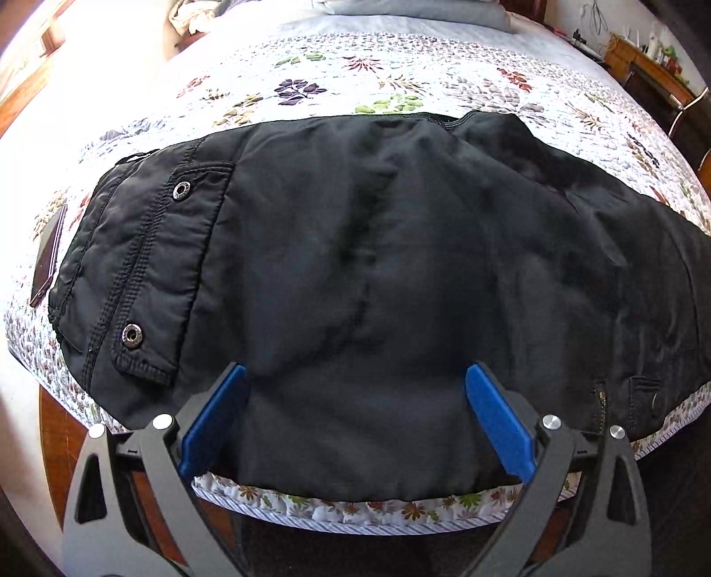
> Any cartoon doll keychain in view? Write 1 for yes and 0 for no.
0
> Find the depth of the black pants at pixel column 378, row 266. In cm, please. Answer in a sentence. Not visible? Then just say unknown.
The z-distance from the camera to the black pants at pixel column 378, row 266 is 13.8cm.
